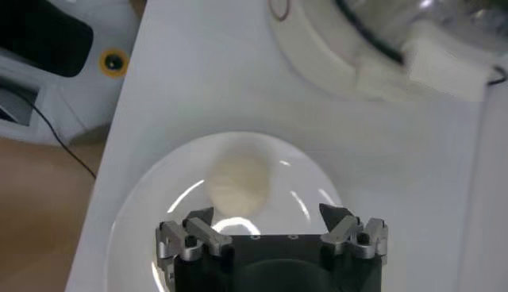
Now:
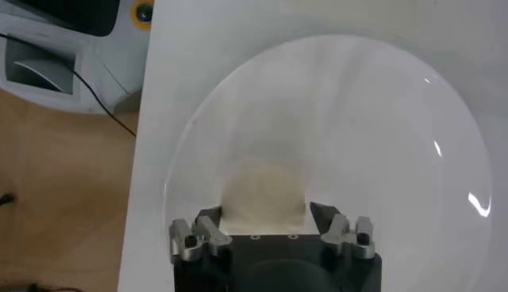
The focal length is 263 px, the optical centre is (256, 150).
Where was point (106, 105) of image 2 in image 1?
[62, 138]
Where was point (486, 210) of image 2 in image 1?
hidden
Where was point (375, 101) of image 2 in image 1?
[274, 174]
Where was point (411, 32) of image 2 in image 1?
[302, 128]
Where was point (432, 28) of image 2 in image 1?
[316, 126]
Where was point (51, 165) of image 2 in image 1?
out of view
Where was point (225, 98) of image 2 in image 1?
[164, 167]
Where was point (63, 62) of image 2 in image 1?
[24, 96]
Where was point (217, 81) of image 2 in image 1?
[161, 153]
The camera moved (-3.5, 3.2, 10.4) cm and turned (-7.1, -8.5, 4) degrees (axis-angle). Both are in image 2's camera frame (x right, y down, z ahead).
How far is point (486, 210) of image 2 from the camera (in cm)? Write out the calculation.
Same point in image 1: hidden, so can't triangulate
Depth ≈ 25.3 cm
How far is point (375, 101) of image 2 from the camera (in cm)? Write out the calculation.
Same point in image 1: (274, 174)
Lens distortion: small
Corrected for the turn = (274, 174) rotated by (7.1, 8.5, -4) degrees = (314, 139)
Shift in x = 314 − 375 = -61 px
Pixels from centre = 314 − 256 = 58 px
Depth = (focal length × move right − pixels from centre × move ahead) / shift = (263 × (-3.5) − 58 × 10.4) / (-61) = (-920.5 − 603.2) / (-61) = -1523.7 / (-61) = 25.0 cm
